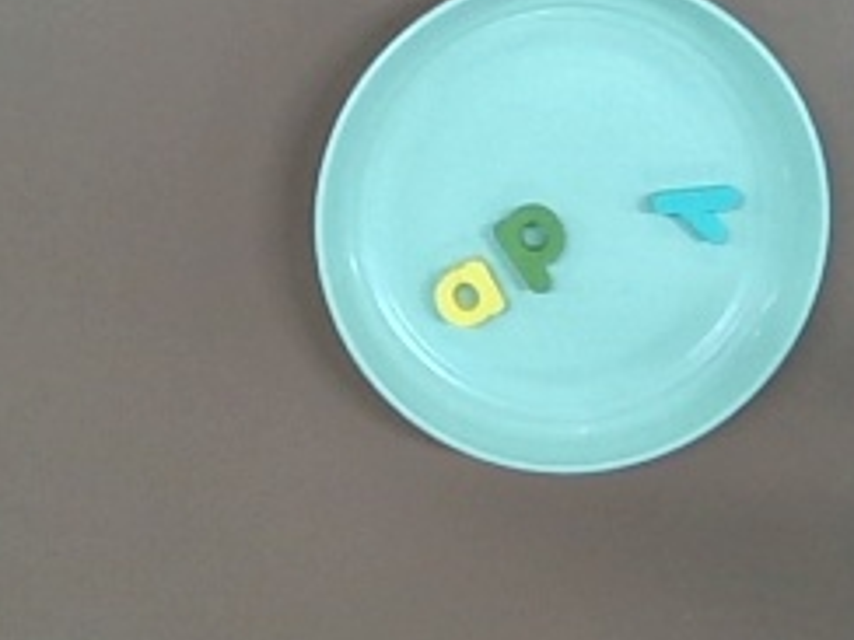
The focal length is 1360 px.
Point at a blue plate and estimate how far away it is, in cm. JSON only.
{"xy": [575, 180], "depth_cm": 53.8}
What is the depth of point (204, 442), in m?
0.56
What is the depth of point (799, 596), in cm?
57.8
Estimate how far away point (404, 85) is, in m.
0.52
